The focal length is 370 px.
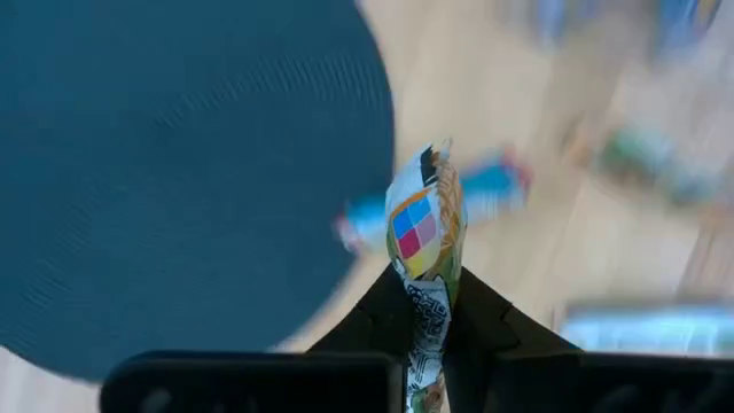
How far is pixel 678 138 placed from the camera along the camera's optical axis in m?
0.261

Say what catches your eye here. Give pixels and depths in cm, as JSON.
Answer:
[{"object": "granola bar", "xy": [421, 230], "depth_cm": 8.1}]

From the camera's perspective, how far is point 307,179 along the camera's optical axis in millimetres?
264

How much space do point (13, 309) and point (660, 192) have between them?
1.535 feet

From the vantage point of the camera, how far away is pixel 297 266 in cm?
26.9

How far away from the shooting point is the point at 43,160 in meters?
0.264

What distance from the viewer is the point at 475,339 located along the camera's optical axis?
2.44 inches

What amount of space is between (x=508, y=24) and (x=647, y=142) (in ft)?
0.395

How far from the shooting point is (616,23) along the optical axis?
25.5 cm

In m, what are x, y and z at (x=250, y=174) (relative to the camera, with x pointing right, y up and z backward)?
(-0.085, 0.025, -0.264)

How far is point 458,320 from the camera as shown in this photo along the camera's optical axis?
0.071 meters

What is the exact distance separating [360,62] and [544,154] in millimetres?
145

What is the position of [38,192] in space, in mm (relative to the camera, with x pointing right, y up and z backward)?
(-241, 13, -266)

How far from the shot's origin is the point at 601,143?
24.2 cm

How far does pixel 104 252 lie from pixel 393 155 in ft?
0.731
